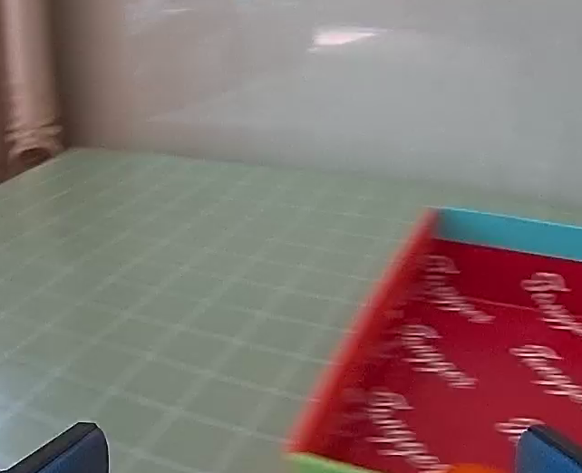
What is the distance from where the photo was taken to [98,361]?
1.156 feet

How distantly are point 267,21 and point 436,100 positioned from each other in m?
0.186

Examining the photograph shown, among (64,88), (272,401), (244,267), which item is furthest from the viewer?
(64,88)

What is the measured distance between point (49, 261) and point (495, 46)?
421 mm

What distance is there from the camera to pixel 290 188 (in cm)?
61.1

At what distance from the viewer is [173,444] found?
0.963 ft

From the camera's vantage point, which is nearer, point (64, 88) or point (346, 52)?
point (346, 52)

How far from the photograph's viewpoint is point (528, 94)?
1.913 feet

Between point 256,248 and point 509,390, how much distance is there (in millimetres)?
225

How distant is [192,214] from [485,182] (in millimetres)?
276

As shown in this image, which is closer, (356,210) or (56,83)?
(356,210)

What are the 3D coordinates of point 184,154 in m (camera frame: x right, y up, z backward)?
(-0.118, 0.091, -0.747)

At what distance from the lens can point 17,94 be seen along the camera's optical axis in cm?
72.4

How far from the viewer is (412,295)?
380 mm

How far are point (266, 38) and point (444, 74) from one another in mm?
182

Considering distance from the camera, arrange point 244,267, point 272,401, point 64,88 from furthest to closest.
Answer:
point 64,88, point 244,267, point 272,401

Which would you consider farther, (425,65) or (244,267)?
(425,65)

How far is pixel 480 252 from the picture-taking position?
1.319ft

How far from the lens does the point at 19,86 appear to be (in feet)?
2.364

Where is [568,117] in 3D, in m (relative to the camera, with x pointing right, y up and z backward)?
(0.250, 0.110, -0.573)

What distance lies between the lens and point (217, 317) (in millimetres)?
399

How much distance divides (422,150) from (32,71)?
17.36 inches

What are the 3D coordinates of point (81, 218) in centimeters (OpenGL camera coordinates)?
(-17.4, 1.6, -54.6)
